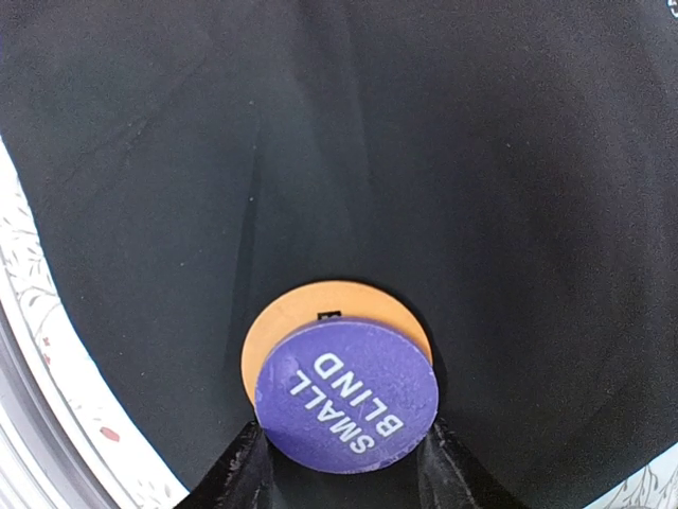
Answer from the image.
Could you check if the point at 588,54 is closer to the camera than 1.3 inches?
no
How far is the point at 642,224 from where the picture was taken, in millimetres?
83 millimetres
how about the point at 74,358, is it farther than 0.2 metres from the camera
no
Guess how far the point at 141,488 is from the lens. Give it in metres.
0.098 metres
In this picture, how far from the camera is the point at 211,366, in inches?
3.5 inches
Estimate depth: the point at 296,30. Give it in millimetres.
78 millimetres
